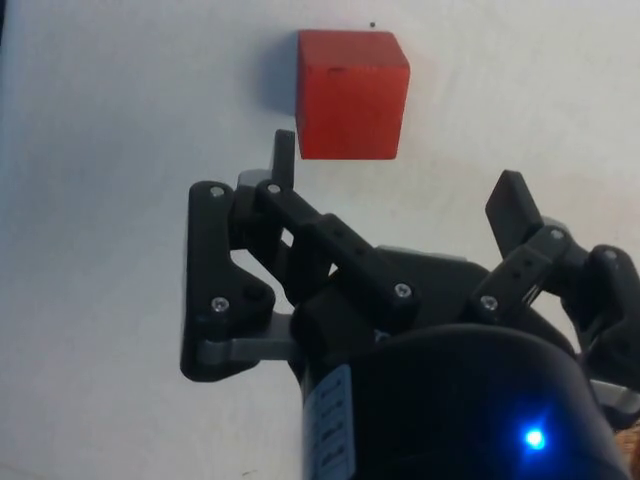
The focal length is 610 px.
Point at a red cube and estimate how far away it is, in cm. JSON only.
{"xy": [352, 72], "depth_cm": 28.2}
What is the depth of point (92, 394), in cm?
47.2
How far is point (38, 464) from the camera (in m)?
0.520
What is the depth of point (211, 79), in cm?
32.9
